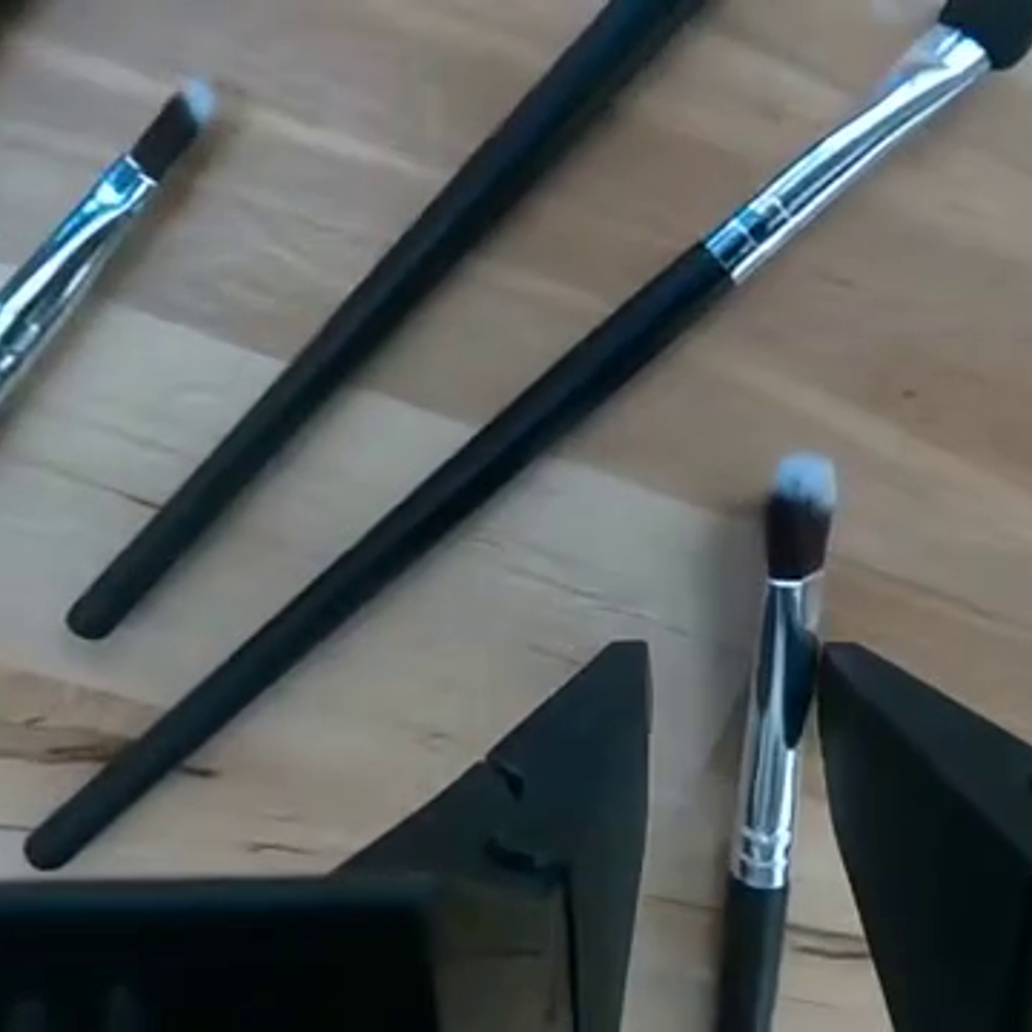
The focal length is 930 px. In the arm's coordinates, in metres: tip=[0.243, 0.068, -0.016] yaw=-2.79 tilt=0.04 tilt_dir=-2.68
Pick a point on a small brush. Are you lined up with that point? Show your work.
Small brush: pixel (772, 675)
Going straight down, the gripper lands at: (749, 672)
Error right in the picture ≈ 0.002 m
Error up in the picture ≈ 0.000 m
Picture right, in the arm's axes = (cos(yaw), sin(yaw)) = (cos(-2.79), sin(-2.79)) = (-0.939, -0.344)
Picture up, in the arm's axes = (-sin(yaw), cos(yaw)) = (0.344, -0.939)
Move = error right * picture right + error up * picture up = 0.002 * (-0.939, -0.344) + 0.000 * (0.344, -0.939) = (-0.002, -0.001) m
Target = tip + move = (0.243, 0.068) + (-0.002, -0.001) = (0.241, 0.067) m
Distance to move = sqrt((-0.002)^2 + (-0.001)^2) = 0.002 m
Lined up (within 0.02 m)? 0.002 < 0.02, so yes
